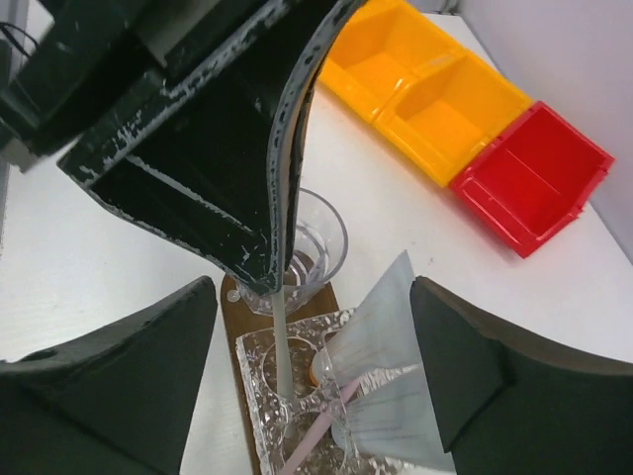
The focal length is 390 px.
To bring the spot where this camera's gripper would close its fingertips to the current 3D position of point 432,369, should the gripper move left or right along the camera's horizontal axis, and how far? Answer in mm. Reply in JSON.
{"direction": "right", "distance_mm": 39}

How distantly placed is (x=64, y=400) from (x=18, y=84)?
73 millimetres

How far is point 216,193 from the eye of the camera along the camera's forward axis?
12.4 cm

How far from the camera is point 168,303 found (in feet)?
0.365

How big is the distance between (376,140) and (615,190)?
0.351 metres

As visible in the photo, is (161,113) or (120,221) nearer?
(161,113)

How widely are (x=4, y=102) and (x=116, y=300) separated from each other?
0.905 ft

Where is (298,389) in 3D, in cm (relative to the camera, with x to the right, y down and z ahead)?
(-1.2, 8.9, 22.9)

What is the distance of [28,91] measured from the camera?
88 mm

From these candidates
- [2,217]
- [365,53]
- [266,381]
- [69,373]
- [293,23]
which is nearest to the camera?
[69,373]

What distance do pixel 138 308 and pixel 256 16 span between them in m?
0.311

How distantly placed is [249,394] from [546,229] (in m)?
0.364

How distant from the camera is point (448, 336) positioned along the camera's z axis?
11.0 centimetres

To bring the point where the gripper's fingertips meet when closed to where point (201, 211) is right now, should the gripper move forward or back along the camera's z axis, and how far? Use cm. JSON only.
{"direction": "back", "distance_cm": 1.9}

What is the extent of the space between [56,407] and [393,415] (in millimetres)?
171

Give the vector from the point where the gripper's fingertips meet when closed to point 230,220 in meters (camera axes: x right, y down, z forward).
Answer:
(-0.028, -0.024, -0.018)

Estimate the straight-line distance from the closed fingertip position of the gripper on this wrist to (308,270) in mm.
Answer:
195

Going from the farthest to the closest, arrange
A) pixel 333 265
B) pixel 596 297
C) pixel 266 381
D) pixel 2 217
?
pixel 596 297 > pixel 2 217 > pixel 333 265 > pixel 266 381

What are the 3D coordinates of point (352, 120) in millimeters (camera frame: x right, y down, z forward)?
(46, -159, 512)

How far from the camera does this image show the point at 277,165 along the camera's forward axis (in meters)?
0.108

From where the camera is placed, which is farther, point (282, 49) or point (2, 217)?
point (2, 217)

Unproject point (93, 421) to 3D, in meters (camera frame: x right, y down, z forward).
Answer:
(-0.040, 0.032, 0.068)

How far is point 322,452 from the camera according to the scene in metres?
0.220

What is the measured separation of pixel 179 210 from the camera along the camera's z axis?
0.131 metres

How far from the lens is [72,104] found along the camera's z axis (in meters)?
0.091

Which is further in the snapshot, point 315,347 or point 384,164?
point 384,164

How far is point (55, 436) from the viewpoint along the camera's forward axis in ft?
0.202
